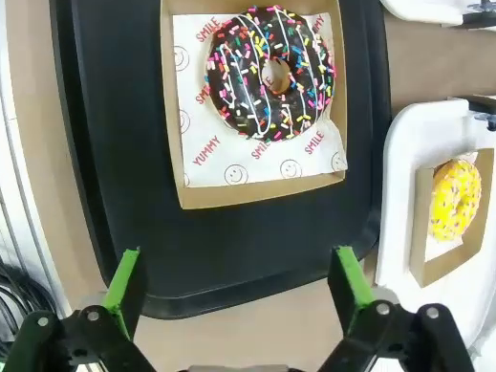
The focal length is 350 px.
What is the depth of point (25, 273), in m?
0.37
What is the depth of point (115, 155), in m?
0.24
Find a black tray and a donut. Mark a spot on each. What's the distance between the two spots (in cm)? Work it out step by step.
Black tray: at (217, 257), depth ≈ 28.2 cm
Donut: at (264, 34), depth ≈ 21.6 cm
Offset across the image ≈ 16.9 cm
Depth offset = 28.2 - 21.6 = 6.6 cm
Straight-line distance = √(offset across the image² + depth offset²) = √(16.9² + 6.6²) = 18.1 cm
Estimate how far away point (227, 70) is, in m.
0.21
